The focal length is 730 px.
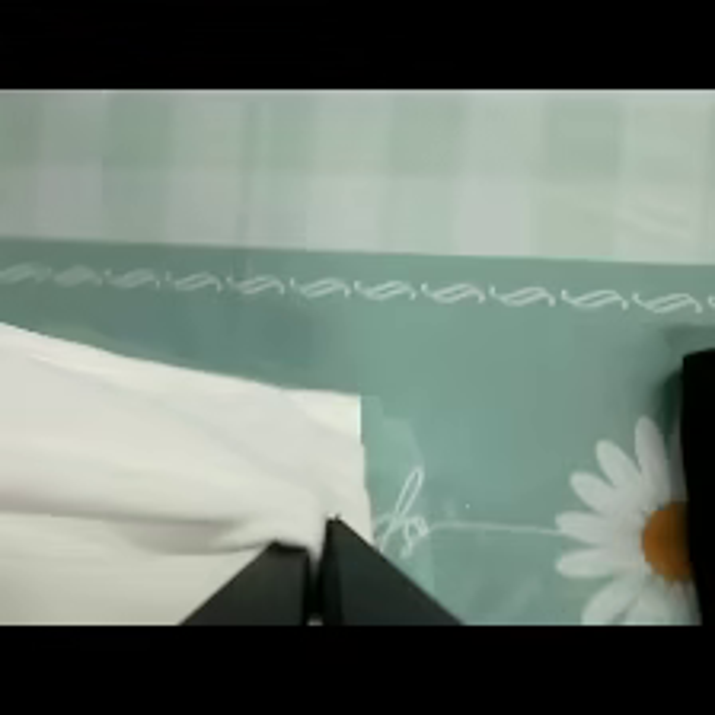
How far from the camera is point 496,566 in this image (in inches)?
15.48

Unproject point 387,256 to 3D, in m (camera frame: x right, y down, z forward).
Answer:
(0.043, -0.078, 0.407)

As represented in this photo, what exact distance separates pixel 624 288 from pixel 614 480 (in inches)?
3.99

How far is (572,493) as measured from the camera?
0.389 m

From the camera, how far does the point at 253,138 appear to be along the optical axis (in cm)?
42.0

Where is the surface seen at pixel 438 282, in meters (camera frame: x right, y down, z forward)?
(0.071, -0.063, 0.402)

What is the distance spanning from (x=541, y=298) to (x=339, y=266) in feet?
0.363

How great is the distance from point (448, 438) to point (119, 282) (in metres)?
0.210

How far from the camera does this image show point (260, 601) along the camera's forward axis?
14.0 cm

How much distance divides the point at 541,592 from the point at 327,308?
192 mm

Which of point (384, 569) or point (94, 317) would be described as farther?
point (94, 317)

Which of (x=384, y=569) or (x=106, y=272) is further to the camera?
(x=106, y=272)

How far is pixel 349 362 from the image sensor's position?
1.337 feet

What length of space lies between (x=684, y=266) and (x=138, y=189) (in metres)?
0.304

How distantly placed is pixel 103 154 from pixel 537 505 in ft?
1.046

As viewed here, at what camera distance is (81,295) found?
1.419 ft

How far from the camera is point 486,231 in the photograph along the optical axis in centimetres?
39.9

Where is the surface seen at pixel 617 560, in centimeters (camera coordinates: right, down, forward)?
(16.1, 8.5, 38.4)

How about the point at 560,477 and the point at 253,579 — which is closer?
the point at 253,579

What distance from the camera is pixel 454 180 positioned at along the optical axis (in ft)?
1.322

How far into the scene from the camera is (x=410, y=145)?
40.7cm
